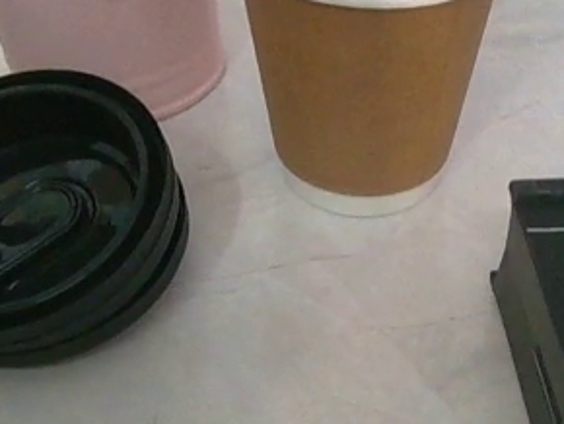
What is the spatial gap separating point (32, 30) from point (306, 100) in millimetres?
117

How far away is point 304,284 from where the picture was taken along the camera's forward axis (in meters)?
0.251

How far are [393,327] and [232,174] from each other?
0.308 ft

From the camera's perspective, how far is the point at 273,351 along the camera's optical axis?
0.233 m

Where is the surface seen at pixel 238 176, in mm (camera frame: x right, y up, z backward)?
(-16, 14, -294)

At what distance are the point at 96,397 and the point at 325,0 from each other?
129 millimetres

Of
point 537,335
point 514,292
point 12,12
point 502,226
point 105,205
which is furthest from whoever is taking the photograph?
point 12,12

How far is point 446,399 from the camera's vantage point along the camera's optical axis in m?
0.217

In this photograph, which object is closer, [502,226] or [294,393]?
[294,393]

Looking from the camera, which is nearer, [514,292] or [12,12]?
[514,292]

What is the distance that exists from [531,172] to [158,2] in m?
0.155

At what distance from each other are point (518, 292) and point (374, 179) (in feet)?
0.221

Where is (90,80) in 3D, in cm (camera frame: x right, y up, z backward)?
(-5.9, 4.1, -24.4)

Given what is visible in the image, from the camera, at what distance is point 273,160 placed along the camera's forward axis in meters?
0.300

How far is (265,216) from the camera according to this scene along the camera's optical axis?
27.6 centimetres

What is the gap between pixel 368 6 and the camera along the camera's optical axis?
0.203 meters

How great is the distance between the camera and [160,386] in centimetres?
22.6

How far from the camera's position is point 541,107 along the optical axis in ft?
1.044

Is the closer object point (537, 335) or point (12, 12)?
point (537, 335)

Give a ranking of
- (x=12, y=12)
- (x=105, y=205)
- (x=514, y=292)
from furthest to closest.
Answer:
1. (x=12, y=12)
2. (x=105, y=205)
3. (x=514, y=292)

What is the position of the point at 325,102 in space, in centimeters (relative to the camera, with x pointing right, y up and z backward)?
(1.4, 3.4, -23.6)

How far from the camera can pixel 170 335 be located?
23.9 cm

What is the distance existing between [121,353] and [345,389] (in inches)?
2.70
